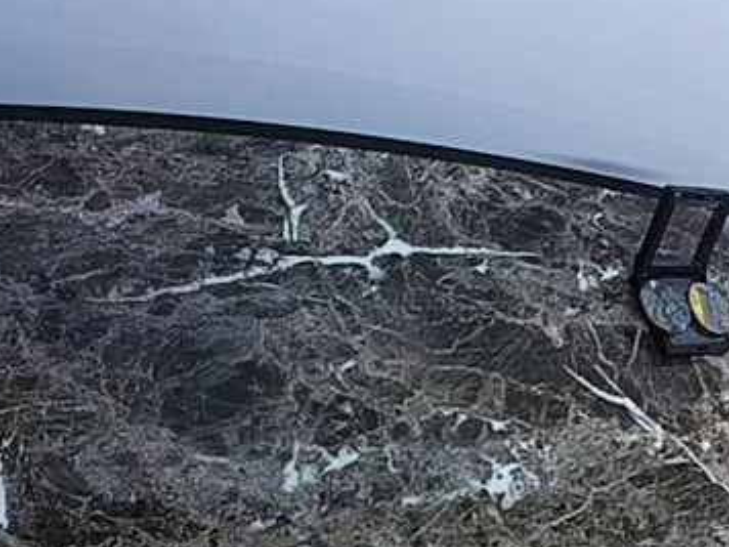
In this image, the depth of the spot at (x=508, y=41) is roughly 46.4 centimetres.
In this image, the depth of the spot at (x=564, y=525) is roughly 36.3 centimetres.
In this image, the depth of the spot at (x=402, y=507) is roughly 34.7 centimetres.
In this image, the depth of the spot at (x=252, y=275) is roughly 40.8 centimetres.
